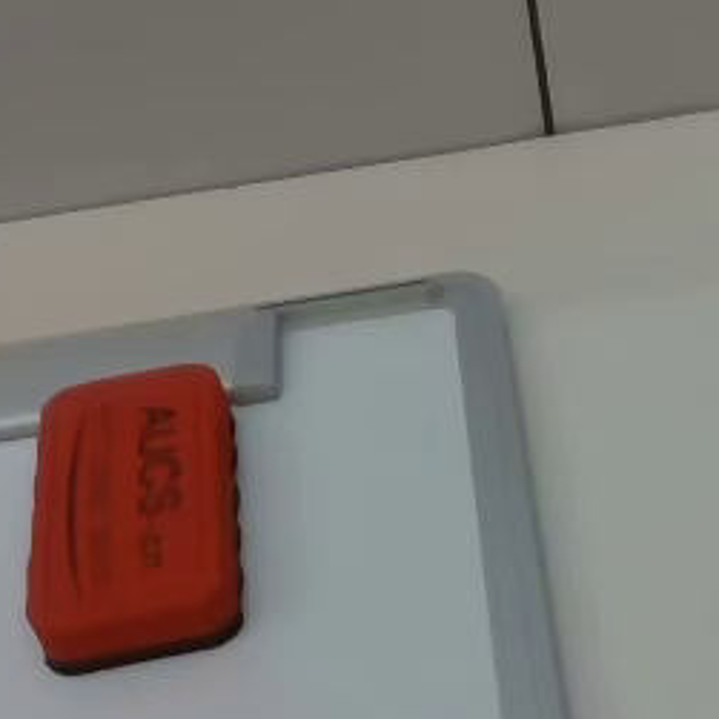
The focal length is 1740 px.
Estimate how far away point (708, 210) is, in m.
0.615
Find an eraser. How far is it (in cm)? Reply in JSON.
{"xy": [138, 517], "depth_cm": 50.9}
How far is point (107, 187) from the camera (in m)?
0.646
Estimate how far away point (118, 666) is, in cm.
49.3
